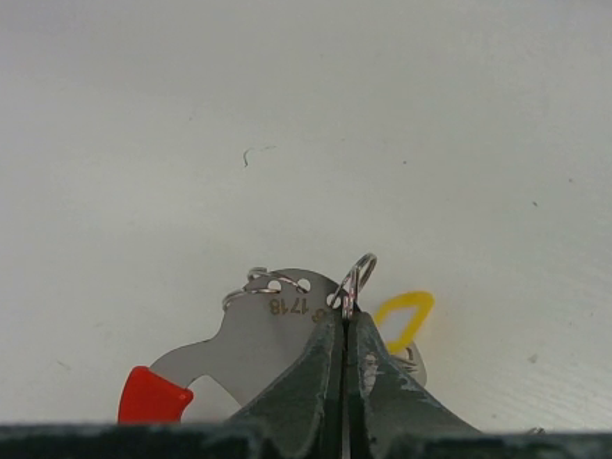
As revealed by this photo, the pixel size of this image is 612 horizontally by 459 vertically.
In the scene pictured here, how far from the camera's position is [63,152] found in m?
0.29

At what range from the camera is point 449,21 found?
0.29 m

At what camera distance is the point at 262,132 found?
0.27 m

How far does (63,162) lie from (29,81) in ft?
0.22

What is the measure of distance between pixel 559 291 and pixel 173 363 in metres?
0.15

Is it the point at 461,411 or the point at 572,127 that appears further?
the point at 572,127

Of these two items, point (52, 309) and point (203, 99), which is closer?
point (52, 309)

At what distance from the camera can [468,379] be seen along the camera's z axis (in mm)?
201

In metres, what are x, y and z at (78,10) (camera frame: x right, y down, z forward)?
(-0.135, -0.131, 0.342)

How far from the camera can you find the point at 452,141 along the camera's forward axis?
0.25 meters

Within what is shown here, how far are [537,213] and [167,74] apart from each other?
0.20 metres

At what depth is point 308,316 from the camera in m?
0.15

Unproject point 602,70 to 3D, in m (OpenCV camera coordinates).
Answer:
(0.146, -0.079, 0.258)

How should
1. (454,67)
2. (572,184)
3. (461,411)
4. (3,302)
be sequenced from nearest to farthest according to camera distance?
(461,411), (572,184), (3,302), (454,67)

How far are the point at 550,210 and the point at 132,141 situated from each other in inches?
8.06

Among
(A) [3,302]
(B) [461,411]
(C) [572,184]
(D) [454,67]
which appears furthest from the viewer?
(D) [454,67]

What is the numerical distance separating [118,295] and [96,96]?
0.397 ft

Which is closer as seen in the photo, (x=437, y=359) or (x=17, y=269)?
(x=437, y=359)

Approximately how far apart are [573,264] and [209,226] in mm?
160

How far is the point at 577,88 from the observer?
0.837ft

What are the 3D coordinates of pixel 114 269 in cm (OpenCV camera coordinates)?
(-8.5, 1.8, 25.1)

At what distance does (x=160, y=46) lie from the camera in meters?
0.32

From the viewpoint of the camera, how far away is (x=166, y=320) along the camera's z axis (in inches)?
9.23
